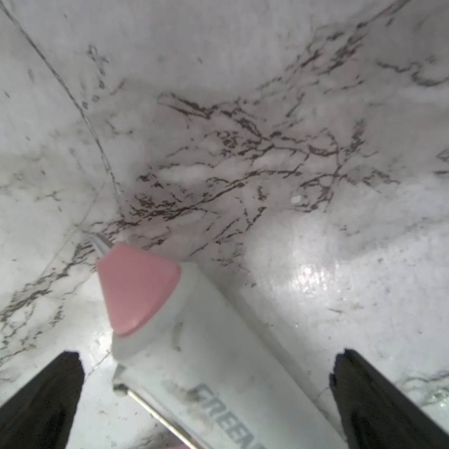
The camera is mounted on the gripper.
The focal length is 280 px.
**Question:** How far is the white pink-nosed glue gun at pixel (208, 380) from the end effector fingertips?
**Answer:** 0.5 cm

